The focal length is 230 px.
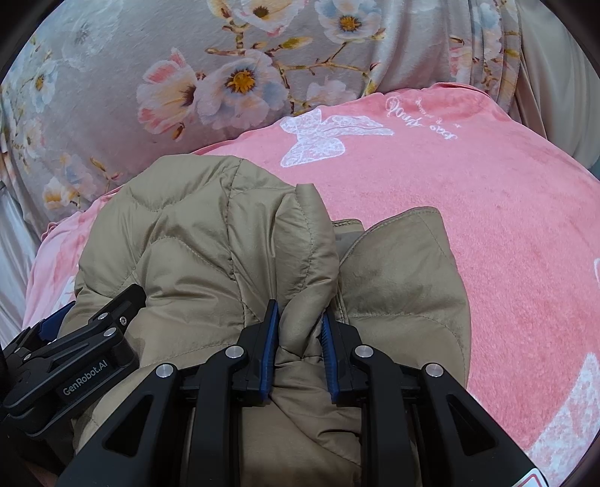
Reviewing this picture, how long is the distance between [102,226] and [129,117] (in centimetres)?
46.7

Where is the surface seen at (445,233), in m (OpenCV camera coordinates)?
(0.087, -0.011, 0.121)

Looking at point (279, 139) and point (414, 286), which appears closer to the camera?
point (414, 286)

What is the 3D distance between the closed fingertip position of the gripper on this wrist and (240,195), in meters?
0.080

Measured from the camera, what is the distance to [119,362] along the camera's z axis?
0.074 meters

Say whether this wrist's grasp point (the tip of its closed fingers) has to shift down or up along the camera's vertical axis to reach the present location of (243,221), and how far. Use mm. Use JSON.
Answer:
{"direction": "up", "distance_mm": 53}

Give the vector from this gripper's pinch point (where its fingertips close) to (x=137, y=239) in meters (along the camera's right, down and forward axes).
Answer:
(-0.113, -0.044, 0.001)

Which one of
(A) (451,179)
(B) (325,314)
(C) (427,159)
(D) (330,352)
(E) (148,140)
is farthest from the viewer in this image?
(E) (148,140)

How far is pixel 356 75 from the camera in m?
0.452

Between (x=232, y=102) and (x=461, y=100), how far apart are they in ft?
1.900

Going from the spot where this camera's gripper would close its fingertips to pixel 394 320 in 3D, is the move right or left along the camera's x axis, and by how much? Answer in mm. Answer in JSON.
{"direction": "right", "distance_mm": 44}

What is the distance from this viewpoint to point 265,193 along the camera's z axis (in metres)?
0.132

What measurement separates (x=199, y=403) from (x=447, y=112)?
638 mm

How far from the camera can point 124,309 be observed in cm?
10.2

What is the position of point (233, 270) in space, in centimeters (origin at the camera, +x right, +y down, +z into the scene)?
(-3.7, 1.0, 12.3)

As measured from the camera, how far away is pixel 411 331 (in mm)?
97

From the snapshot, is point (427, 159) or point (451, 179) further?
point (427, 159)

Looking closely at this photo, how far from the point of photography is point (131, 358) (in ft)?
0.260

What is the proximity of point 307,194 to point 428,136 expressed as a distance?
0.342 metres

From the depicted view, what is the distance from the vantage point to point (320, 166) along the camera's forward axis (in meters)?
0.315

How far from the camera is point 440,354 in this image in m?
0.085

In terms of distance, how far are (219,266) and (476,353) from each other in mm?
155

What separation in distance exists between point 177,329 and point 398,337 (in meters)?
0.108

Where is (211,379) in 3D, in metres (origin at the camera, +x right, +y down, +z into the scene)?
(-0.028, 0.039, 0.060)

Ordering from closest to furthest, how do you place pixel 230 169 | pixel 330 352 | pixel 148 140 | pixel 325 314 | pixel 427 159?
pixel 330 352 → pixel 325 314 → pixel 230 169 → pixel 427 159 → pixel 148 140

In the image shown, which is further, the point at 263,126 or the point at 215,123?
the point at 263,126

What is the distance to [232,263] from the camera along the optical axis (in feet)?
0.405
